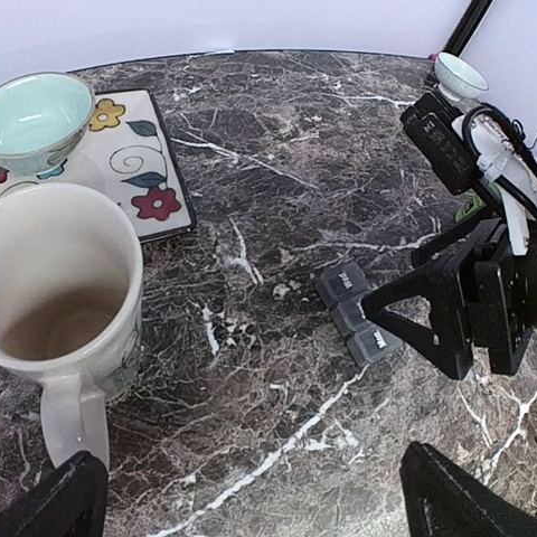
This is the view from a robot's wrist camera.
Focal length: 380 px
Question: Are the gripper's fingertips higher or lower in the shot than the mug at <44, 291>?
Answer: lower

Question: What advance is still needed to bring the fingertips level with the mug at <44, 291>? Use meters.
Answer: 0.132 m

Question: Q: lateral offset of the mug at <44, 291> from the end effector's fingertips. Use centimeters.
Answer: 13.1 cm to the left

